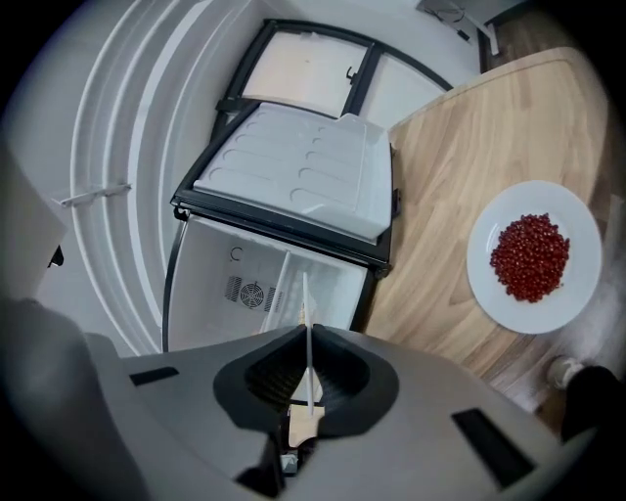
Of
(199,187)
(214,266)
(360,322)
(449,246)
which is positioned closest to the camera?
(449,246)

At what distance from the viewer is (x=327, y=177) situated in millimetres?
299

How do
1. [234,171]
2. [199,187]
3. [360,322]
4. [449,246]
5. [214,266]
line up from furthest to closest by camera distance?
[214,266]
[360,322]
[234,171]
[199,187]
[449,246]

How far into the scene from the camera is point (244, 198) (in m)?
0.242

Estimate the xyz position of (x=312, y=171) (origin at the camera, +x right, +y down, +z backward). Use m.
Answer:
(0.000, -0.178, -0.297)

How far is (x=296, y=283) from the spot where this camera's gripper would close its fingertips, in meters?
0.398

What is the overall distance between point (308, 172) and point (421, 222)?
0.253 m

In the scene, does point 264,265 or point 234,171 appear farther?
point 264,265

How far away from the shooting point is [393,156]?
40.3 centimetres

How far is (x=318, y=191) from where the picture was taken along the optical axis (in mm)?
288

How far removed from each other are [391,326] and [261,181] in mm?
381

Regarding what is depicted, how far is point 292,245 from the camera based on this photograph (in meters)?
0.299

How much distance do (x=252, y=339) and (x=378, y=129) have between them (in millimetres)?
506

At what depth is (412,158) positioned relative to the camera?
307 mm

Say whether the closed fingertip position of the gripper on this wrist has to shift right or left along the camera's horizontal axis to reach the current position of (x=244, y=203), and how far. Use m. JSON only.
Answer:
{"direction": "left", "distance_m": 0.116}

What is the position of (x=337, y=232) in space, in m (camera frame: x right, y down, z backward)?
(0.047, -0.039, -0.266)

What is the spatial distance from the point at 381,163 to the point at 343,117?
18.1cm

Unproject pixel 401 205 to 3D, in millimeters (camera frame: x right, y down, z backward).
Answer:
(220, -118, -324)

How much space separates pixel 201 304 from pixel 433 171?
2.282 feet

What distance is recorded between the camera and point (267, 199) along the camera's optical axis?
0.815 ft

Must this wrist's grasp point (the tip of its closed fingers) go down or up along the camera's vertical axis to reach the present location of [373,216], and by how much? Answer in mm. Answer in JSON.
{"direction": "up", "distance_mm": 115}

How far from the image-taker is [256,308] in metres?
0.480

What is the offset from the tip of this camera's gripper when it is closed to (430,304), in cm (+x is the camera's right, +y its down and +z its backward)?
(18.6, 2.4, -7.6)

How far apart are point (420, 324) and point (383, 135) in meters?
0.449

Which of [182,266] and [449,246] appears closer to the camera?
[449,246]

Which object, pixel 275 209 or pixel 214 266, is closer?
pixel 275 209

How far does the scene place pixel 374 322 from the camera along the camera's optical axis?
302 millimetres
